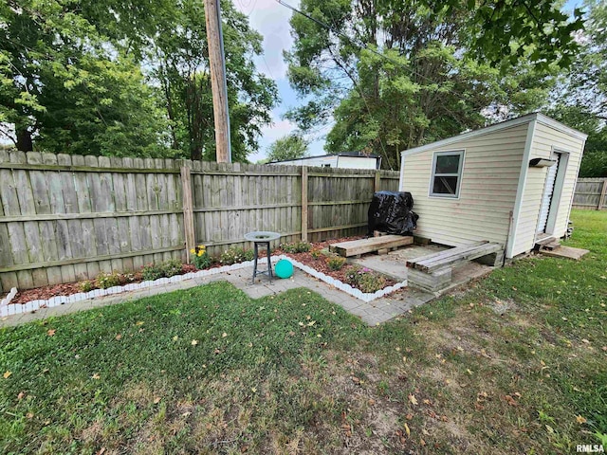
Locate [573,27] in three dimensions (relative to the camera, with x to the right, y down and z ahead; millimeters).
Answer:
(2289, -1693, 2109)

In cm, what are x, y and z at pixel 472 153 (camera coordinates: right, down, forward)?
(354, -156, 520)

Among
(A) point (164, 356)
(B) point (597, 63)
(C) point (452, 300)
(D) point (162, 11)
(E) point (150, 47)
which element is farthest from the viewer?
(B) point (597, 63)

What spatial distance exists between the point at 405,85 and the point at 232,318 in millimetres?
11698

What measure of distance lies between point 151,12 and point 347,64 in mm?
9818

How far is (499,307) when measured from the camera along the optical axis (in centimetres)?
332

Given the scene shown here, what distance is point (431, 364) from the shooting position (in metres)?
2.27

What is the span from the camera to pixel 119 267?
403 centimetres

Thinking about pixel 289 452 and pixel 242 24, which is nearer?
pixel 289 452

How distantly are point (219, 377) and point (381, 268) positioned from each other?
3402mm

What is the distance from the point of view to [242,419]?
5.61 ft

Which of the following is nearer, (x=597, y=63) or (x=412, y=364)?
(x=412, y=364)

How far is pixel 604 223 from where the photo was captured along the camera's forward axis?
8.65 m

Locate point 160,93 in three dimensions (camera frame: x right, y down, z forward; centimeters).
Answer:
(-716, -673, 1248)

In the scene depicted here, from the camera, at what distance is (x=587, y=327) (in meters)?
2.84

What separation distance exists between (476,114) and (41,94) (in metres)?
17.4

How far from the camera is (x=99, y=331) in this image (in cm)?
260

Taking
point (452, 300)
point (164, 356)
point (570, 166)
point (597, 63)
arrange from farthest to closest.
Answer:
point (597, 63) → point (570, 166) → point (452, 300) → point (164, 356)

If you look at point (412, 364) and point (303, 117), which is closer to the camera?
point (412, 364)

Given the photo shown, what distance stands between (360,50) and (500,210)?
35.6 feet

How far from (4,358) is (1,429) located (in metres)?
0.95

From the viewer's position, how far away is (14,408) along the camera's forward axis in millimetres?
1727

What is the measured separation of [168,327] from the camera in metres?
2.70
